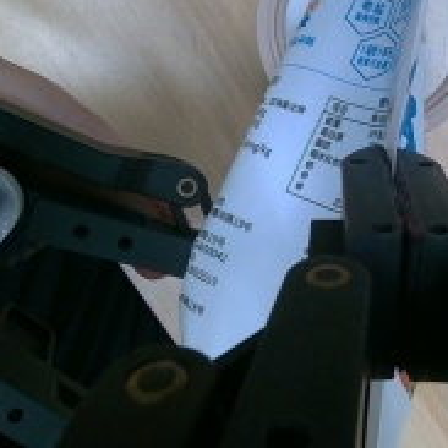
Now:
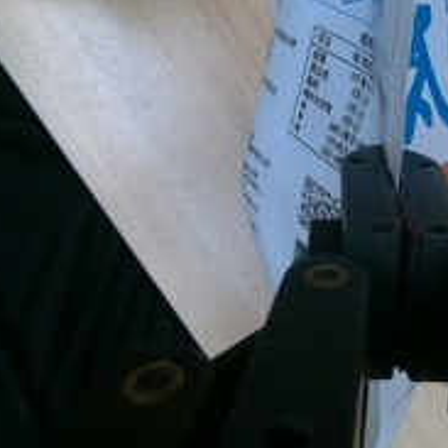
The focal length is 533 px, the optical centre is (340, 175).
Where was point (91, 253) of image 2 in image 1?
[76, 262]
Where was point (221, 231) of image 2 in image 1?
hidden
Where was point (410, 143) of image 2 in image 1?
hidden
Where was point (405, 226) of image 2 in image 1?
on the gripper
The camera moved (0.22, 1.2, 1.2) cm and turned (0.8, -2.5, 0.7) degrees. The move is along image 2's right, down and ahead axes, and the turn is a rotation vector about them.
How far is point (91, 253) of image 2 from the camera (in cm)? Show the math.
Match in image 1: (76, 262)
Lens distortion: small
With the camera's turn undone = (76, 262) rotated by (-0.8, 2.5, -0.7) degrees = (105, 271)
Shift in y = 271 − 253 = 18 px
Pixels from centre = 271 − 175 = 96 px
Depth = (focal length × move down − pixels from centre × move ahead) / shift = (533 × 1.2 − 96 × 1.2) / 18 = (639.6 − 115.2) / 18 = 524.4 / 18 = 29.1 cm
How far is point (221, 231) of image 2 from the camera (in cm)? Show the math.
Match in image 1: hidden, so can't triangulate
Depth ≈ 26.2 cm
